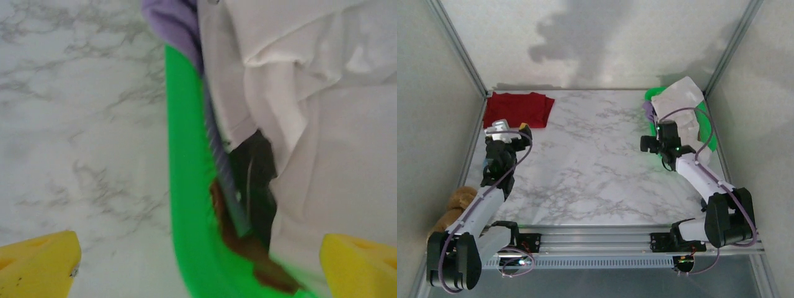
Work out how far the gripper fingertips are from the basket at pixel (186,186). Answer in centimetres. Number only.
3.4

